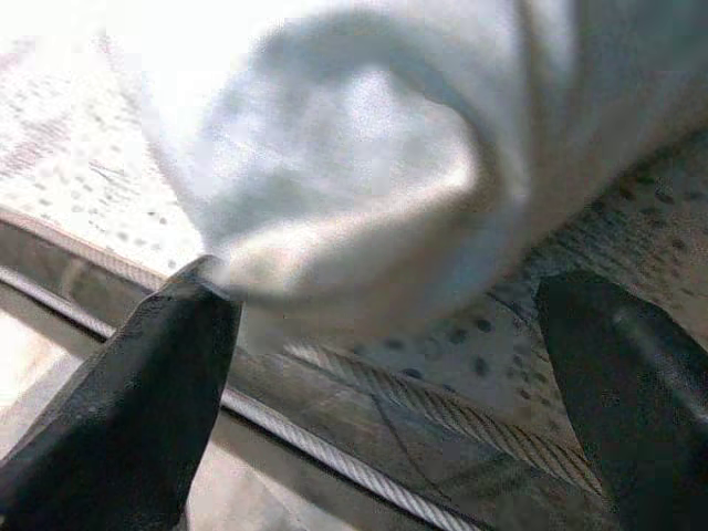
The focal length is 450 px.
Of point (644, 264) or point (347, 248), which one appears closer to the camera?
point (347, 248)

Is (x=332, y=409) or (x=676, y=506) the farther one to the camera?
(x=332, y=409)

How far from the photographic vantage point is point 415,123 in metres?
0.07

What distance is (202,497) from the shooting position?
2.028 feet

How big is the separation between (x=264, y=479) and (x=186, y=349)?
61.9cm

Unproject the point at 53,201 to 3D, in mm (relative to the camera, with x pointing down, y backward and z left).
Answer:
(-44, -351, 235)

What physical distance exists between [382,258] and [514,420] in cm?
12.0

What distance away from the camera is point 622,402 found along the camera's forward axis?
0.235 feet

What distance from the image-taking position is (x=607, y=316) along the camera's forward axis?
75 millimetres

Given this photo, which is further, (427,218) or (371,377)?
(371,377)

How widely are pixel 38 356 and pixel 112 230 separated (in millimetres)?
711

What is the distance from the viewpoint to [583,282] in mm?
88

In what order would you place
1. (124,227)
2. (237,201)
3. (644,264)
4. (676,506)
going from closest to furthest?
(676,506) → (237,201) → (644,264) → (124,227)

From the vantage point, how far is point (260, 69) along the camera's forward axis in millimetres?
76

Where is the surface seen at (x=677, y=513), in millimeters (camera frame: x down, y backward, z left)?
(34, -60, -43)

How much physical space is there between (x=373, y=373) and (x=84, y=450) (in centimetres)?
15.0

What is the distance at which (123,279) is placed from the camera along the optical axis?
28.4cm

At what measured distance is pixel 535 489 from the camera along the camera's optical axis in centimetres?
15.6

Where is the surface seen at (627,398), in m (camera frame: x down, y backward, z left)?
(0.022, -0.070, -0.043)

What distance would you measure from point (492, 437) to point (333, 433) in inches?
3.36

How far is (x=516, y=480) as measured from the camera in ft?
0.52

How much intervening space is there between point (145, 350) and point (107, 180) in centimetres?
33.4

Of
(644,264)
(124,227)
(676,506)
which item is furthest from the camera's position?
(124,227)
